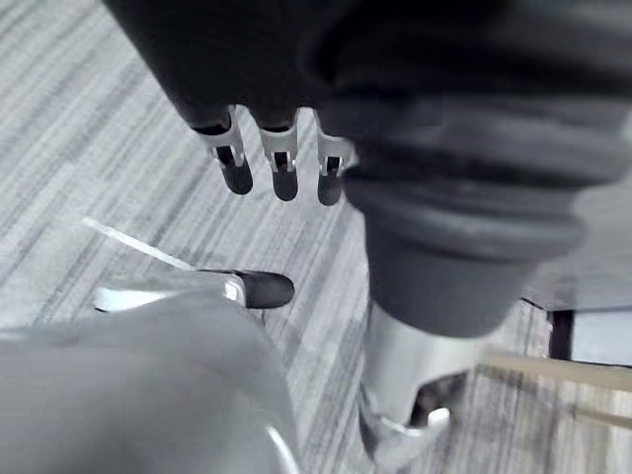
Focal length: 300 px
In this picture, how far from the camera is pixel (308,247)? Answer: About 589 millimeters.
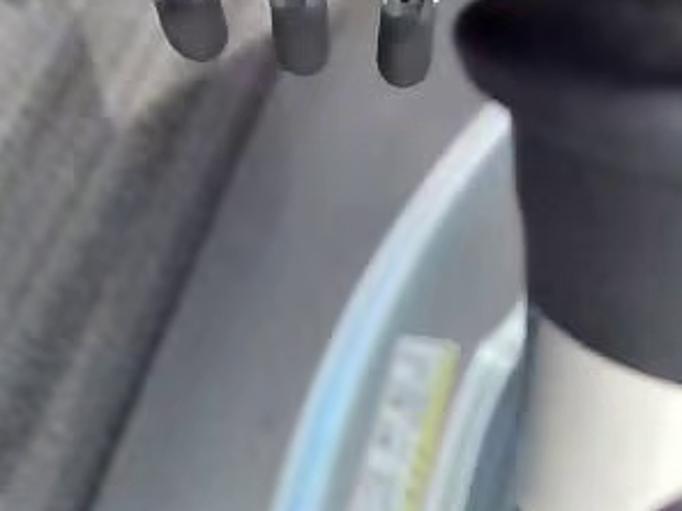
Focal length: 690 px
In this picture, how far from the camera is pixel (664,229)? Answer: About 60 millimeters.
